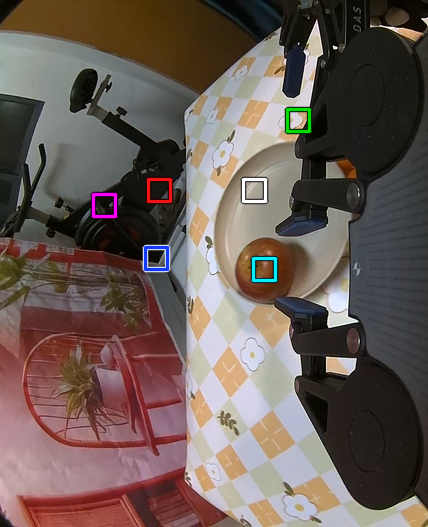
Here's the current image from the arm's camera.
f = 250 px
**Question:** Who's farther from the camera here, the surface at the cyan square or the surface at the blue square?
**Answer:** The surface at the blue square, I'd say.

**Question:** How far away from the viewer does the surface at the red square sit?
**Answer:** 123.4 cm.

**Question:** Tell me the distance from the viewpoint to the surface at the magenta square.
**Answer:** The depth is 110.6 cm.

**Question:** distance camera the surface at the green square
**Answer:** About 28.3 cm.

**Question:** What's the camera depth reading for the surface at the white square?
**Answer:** Somewhere near 32.5 cm.

